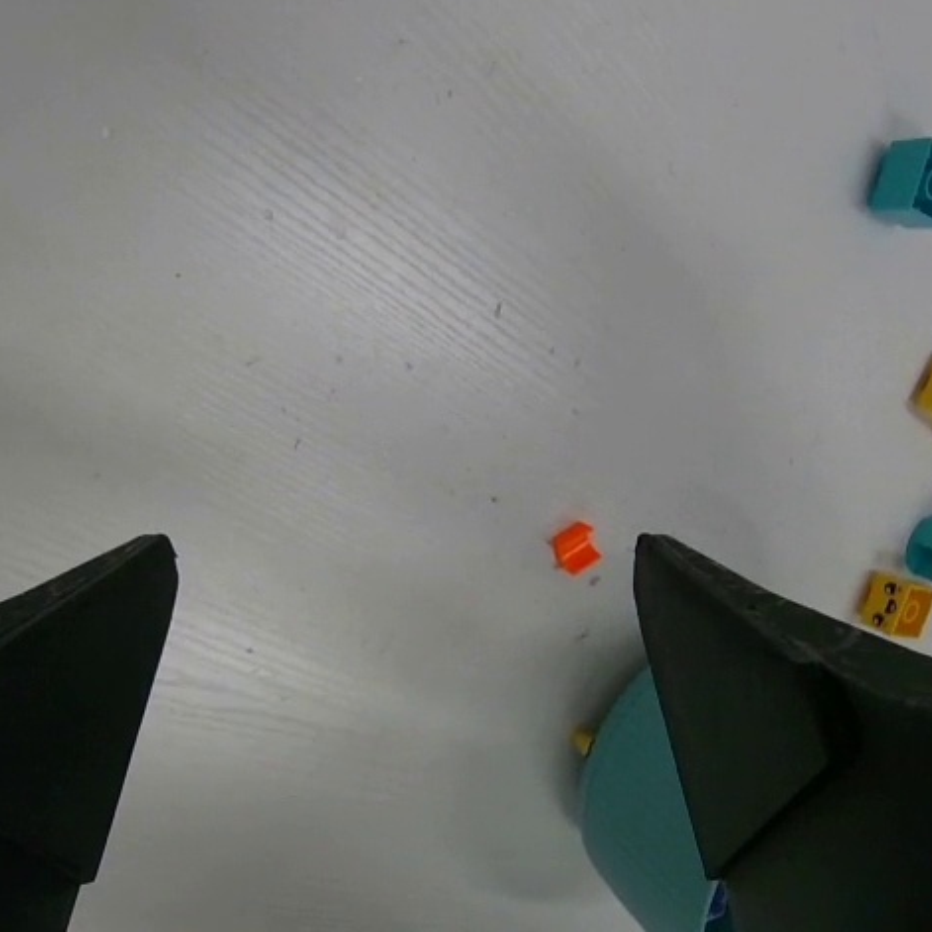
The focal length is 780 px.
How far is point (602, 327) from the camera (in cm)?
30.7
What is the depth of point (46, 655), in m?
0.10
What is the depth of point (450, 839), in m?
0.34
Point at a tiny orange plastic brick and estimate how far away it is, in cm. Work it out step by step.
Position in the image: (895, 606)
Endpoints: (865, 594), (927, 617)
Size in the image = sqrt((927 - 865)^2 + (617 - 594)^2) = 66 px
Physical size: about 3.8 cm
Distance from the camera = focal length * physical size / size in the image = 780 * 3.8 / 66 = 44.9 cm
